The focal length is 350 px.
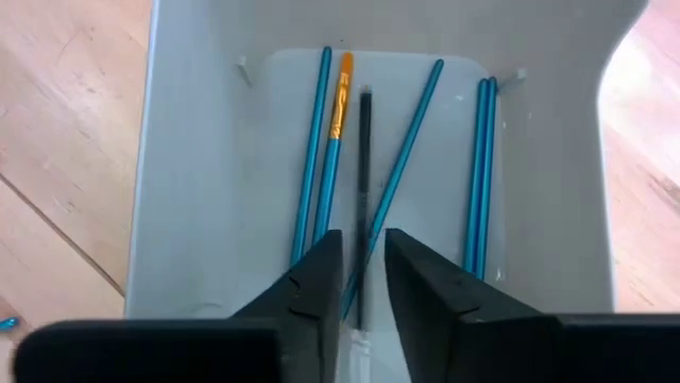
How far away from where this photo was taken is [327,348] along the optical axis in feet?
0.220

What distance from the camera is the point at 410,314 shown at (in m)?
0.090

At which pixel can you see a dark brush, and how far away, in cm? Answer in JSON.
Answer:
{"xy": [362, 169], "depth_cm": 16.6}

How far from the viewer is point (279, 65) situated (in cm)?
17.0

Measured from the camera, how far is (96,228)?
15.5 cm

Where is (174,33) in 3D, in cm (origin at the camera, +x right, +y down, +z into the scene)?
(-4.4, -4.3, 9.4)

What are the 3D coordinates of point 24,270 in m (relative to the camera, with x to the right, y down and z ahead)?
(-0.137, 0.035, 0.152)

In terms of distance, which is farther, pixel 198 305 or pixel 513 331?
pixel 198 305

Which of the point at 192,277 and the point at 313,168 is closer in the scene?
the point at 192,277

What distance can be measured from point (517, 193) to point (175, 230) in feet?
0.461

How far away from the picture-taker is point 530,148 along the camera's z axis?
0.149 m

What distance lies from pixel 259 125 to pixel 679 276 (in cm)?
21.6

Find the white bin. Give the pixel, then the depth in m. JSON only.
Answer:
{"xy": [202, 160], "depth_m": 0.117}

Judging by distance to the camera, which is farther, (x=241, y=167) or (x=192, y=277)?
(x=241, y=167)

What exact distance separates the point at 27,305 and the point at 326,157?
0.479ft

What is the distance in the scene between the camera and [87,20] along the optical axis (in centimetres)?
16.7

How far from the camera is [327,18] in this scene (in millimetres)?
149

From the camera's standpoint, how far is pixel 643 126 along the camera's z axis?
0.176 m

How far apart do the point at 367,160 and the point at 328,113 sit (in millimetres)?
29
